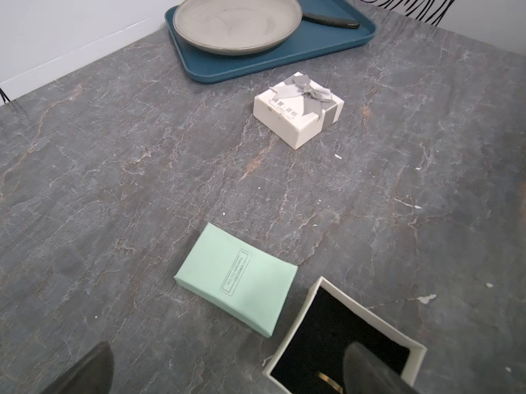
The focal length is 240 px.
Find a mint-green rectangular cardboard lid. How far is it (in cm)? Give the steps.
Position in the image: (236, 284)
Endpoints: (192, 248), (283, 302)
Span in pixels = sqrt((283 - 192)^2 + (302 - 248)^2) = 106 px
Actual span ≈ 7.8 cm
Distance = focal length * actual span / span in pixels = 240 * 7.8 / 106 = 17.7 cm
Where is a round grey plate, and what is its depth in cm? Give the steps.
Position in the image: (236, 24)
Endpoints: (174, 27), (297, 27)
Span in pixels = 297 - 174 = 123 px
Actual span ≈ 18.6 cm
Distance = focal length * actual span / span in pixels = 240 * 18.6 / 123 = 36.3 cm
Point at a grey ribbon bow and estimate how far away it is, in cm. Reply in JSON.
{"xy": [313, 104], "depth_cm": 27.4}
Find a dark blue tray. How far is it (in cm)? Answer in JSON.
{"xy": [316, 48], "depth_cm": 35.2}
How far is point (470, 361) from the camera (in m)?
0.172
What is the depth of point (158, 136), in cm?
29.6
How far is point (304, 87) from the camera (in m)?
0.285
